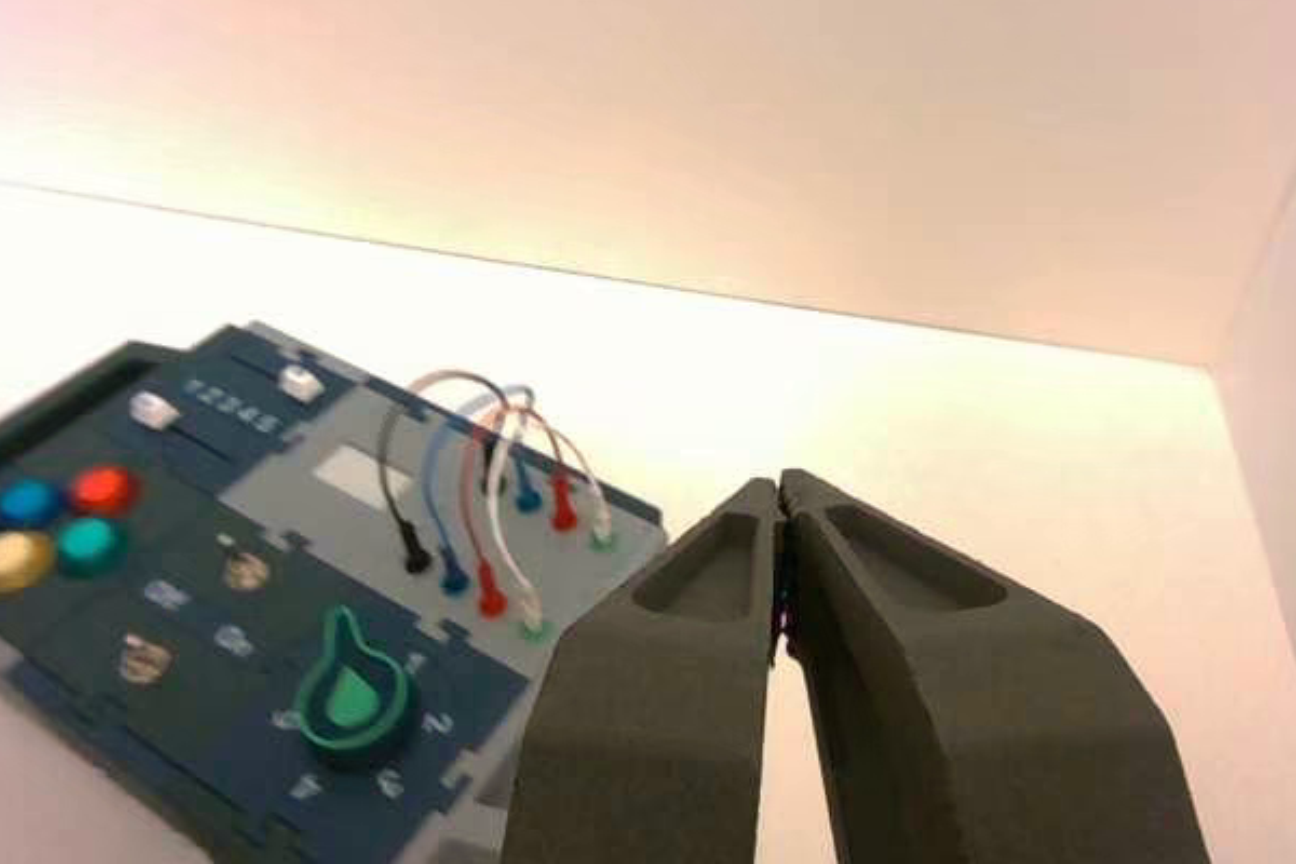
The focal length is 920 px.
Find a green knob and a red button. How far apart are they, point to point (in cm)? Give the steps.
Green knob: pixel (353, 700), depth ≈ 36.2 cm
Red button: pixel (104, 487), depth ≈ 45.4 cm
Offset in the image plane ≈ 17.6 cm
Depth offset = 45.4 − 36.2 = 9.2 cm
Total distance = √(offset in the image plane² + depth offset²) = √(17.6² + 9.2²) = 19.9 cm
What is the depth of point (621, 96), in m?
0.655
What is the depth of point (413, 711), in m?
0.374
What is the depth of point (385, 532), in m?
0.451
